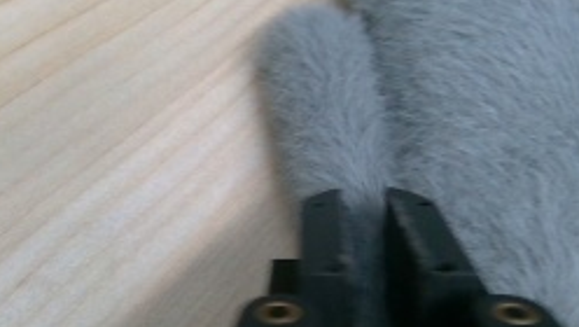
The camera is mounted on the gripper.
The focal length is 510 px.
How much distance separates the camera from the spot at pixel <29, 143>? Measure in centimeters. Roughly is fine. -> 12 centimeters
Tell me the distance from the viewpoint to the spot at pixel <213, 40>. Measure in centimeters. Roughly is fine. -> 15 centimeters
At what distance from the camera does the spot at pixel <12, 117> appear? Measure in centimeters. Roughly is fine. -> 12 centimeters
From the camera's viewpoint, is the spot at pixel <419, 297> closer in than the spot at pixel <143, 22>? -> yes
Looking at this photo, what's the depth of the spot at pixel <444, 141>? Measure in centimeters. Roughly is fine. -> 12 centimeters
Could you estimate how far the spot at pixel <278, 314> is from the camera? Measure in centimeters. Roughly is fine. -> 7 centimeters
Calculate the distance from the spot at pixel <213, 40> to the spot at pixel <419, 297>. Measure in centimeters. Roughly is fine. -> 10 centimeters
